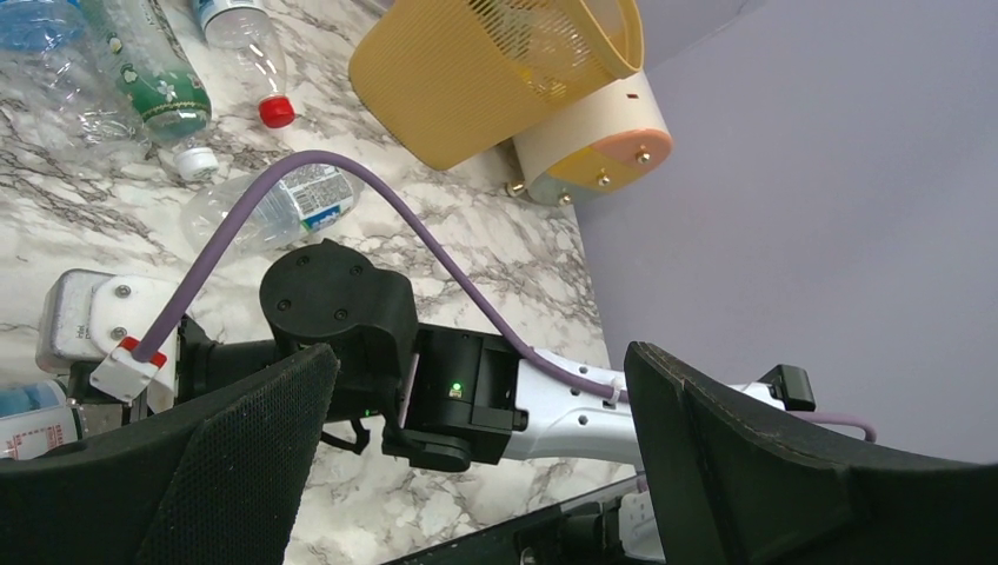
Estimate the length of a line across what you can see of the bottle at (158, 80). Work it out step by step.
Real size ≈ 5.3 cm
Edges: (128, 98), (189, 64)
Apparent size = √((189 - 128)² + (98 - 64)²) = 70 px
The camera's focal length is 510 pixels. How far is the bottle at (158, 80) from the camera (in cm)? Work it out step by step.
Depth = focal length × real size / apparent size = 510 × 5.3 / 70 = 38.6 cm
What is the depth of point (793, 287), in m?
0.812
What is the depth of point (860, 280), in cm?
75.6
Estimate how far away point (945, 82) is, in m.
0.722
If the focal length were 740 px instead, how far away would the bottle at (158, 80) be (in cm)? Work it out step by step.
Depth = focal length × real size / apparent size = 740 × 5.3 / 70 = 56.0 cm
